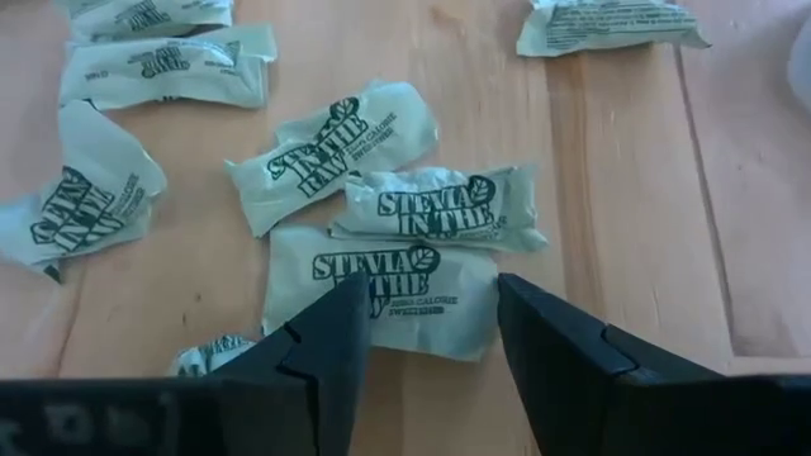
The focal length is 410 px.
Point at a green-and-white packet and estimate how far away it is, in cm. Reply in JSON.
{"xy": [432, 286], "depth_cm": 10.3}
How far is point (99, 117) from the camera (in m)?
0.097
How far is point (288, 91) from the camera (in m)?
0.127
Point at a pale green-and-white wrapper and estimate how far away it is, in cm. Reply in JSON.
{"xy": [370, 133], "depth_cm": 11.6}
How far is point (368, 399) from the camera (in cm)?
10.3
